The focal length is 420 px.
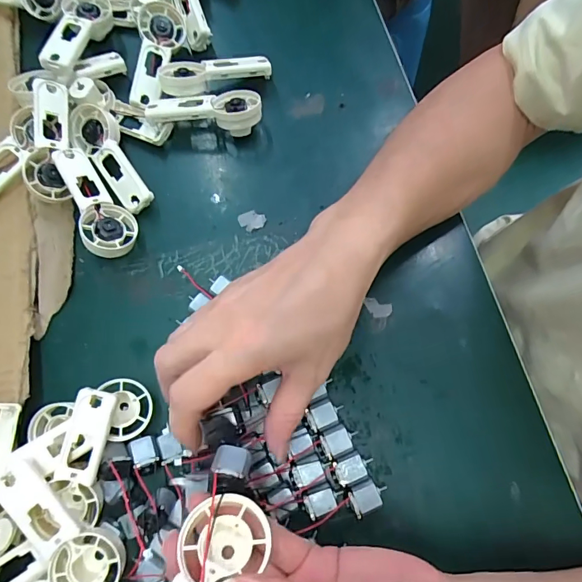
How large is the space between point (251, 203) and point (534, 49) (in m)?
0.22

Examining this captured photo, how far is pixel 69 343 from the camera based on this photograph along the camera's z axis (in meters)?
0.32

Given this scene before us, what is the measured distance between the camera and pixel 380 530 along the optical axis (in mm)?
276

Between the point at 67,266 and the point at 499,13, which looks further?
the point at 499,13

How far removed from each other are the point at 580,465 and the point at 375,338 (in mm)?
187

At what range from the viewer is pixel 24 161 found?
33.6cm

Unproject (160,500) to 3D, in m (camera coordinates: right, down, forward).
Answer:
(-0.083, 0.134, 0.267)

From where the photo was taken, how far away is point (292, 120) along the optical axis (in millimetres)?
370

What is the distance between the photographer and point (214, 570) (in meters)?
0.18

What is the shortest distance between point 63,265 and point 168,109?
15.0cm

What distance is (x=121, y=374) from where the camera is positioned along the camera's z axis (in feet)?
1.02

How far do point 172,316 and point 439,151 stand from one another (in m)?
0.22

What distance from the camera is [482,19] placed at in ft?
3.13

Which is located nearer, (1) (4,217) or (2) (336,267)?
(2) (336,267)

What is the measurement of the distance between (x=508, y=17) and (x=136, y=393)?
1115 mm

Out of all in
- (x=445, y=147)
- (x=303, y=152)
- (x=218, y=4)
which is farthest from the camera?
(x=218, y=4)

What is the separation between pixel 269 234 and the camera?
34.5 centimetres

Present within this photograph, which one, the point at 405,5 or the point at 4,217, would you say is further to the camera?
the point at 405,5

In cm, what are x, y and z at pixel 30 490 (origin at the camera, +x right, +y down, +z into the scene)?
(-15.3, 11.8, 24.8)

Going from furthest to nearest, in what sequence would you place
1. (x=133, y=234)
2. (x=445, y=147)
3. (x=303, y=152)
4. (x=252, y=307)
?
(x=303, y=152) → (x=133, y=234) → (x=445, y=147) → (x=252, y=307)

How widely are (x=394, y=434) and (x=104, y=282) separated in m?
0.25

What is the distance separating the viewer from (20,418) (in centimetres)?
28.2

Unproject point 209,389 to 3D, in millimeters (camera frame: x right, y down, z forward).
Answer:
(-43, 52, 222)
